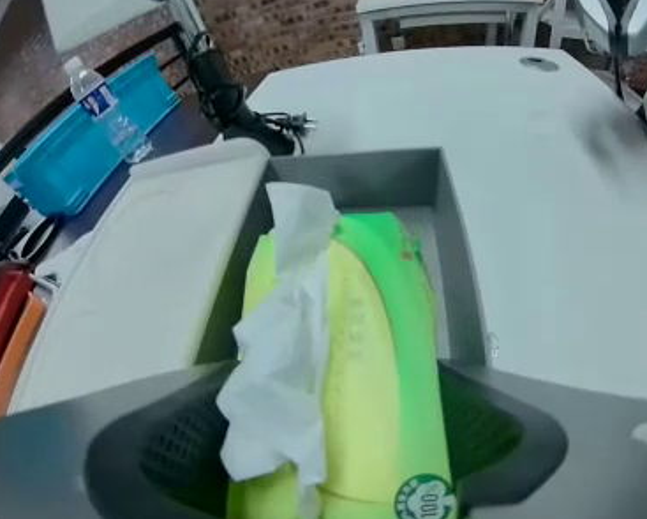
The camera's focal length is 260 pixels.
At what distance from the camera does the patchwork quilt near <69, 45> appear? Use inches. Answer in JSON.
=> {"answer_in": null}
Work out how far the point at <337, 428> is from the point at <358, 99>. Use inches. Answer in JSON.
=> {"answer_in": 14.6}
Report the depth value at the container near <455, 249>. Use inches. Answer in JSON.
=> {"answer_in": 5.2}
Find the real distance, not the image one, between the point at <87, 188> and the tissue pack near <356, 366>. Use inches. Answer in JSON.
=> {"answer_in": 23.4}
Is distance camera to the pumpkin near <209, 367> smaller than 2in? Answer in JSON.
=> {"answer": null}
